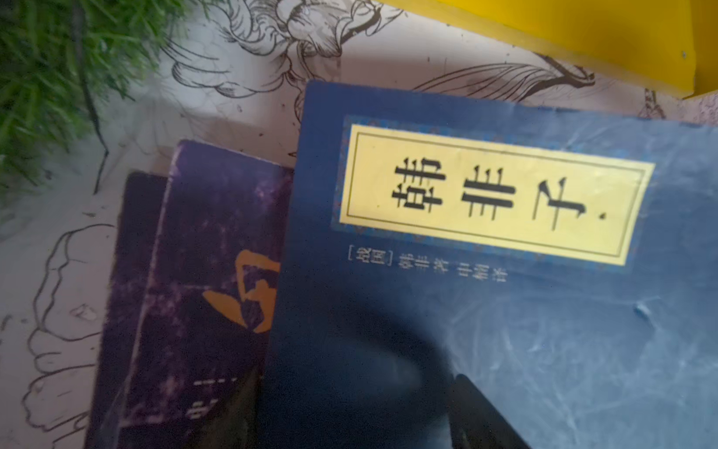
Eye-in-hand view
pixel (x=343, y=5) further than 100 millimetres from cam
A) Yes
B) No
A

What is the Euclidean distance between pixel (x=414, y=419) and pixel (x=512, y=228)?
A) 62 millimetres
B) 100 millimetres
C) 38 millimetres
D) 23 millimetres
A

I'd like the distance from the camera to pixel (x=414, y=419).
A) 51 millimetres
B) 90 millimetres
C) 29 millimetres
B

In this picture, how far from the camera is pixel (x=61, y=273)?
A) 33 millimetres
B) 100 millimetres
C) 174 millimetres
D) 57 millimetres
B

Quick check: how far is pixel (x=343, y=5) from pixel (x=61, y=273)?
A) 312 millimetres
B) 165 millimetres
B

